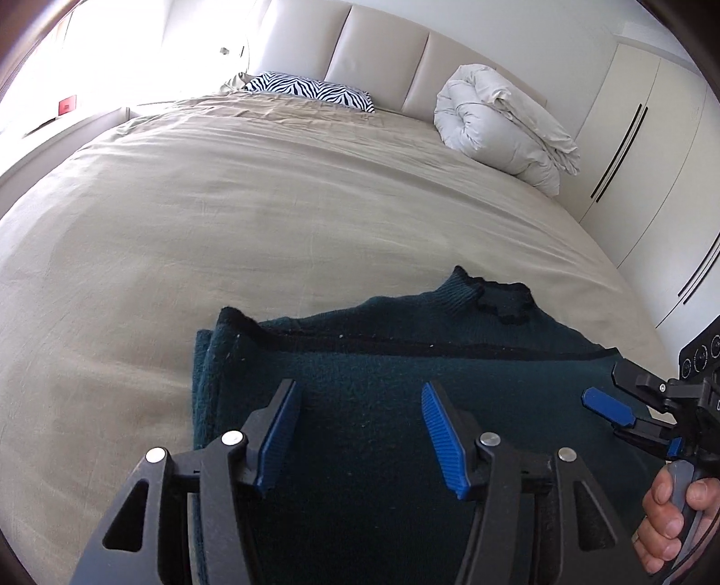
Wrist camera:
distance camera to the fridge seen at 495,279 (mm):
not in the image
rolled white duvet (x, y):
504,130
the beige sheet seen at 223,225 z distance from camera (mm):
218
farther of the spot at pixel 450,343 and the zebra-striped pillow:
zebra-striped pillow
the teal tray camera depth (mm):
no teal tray visible
